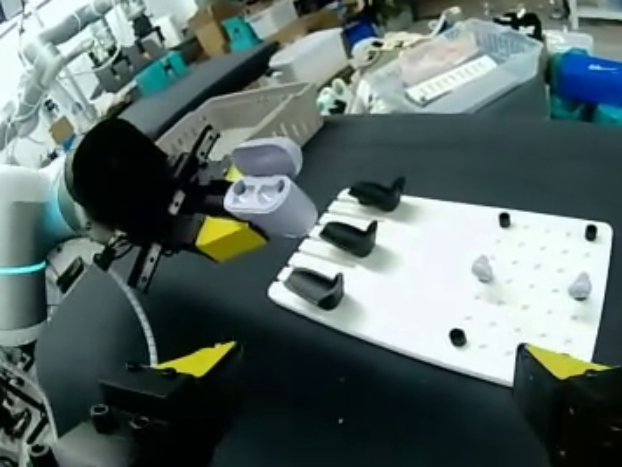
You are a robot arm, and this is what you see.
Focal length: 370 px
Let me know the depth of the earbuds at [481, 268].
about 0.246 m

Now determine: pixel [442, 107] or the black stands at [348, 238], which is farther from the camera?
pixel [442, 107]

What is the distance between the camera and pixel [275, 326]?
about 0.353 m

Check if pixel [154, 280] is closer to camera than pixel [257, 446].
no

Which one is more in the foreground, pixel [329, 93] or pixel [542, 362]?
pixel [542, 362]

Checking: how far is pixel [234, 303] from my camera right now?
about 0.402 m

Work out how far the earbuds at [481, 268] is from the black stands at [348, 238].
about 0.130 m

